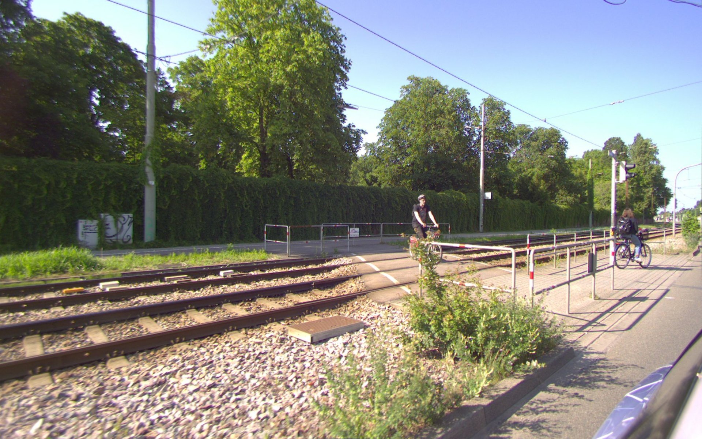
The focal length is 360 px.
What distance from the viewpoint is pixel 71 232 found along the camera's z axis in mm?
12249

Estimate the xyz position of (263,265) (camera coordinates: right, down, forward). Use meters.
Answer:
(-2.34, 1.38, 10.31)

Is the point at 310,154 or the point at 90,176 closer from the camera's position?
the point at 90,176

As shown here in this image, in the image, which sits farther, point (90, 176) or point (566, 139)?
point (566, 139)

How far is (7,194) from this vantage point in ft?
36.4

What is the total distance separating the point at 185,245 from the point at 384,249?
7986 mm

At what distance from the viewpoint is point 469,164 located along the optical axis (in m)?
35.0

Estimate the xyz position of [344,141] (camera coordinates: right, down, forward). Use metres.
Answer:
(-0.10, -5.08, 25.93)

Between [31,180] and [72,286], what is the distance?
255 inches

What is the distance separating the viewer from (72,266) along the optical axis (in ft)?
28.0

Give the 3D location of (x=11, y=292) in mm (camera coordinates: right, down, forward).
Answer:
(-6177, 1366, 6704)

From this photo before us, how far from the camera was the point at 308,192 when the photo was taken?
18685 mm

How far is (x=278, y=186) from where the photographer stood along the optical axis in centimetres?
1758

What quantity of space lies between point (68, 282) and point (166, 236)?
705 cm

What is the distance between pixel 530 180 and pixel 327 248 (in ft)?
119

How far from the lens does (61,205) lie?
39.3 feet

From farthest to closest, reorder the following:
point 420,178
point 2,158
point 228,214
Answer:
point 420,178 → point 228,214 → point 2,158

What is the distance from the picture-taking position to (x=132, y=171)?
13.5 m

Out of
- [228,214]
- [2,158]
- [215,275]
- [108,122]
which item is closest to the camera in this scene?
[215,275]

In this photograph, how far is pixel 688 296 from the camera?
23.3 ft

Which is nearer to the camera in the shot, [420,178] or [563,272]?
[563,272]

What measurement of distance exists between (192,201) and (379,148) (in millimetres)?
30439

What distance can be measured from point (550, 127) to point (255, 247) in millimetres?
49631
